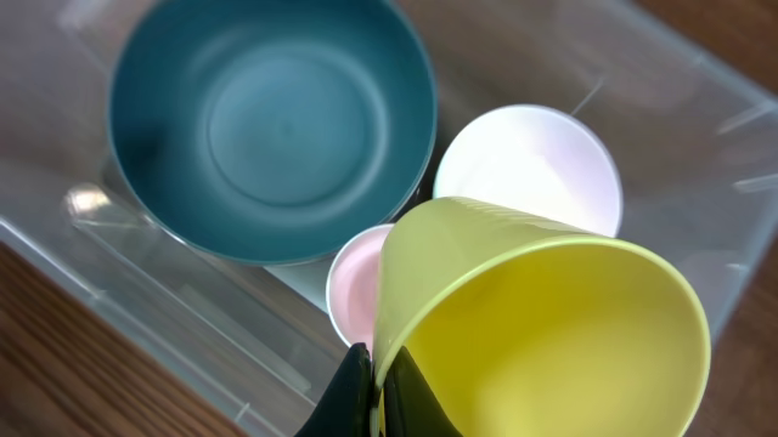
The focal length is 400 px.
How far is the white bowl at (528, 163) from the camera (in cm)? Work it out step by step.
True size ~ 11.1 cm
Edges: (451, 143), (619, 181)
Size in pixels = sqrt((619 - 451)**2 + (181 - 143)**2) = 172 px
Distance = focal length * true size / size in pixels = 400 * 11.1 / 172 = 25.8 cm
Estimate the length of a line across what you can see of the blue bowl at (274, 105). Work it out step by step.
True size ~ 19.6 cm
Edges: (111, 132), (434, 132)
Size in pixels = 434 - 111 = 323 px
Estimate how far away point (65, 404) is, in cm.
27.6
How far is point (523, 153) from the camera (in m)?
0.260
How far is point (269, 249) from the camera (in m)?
0.249
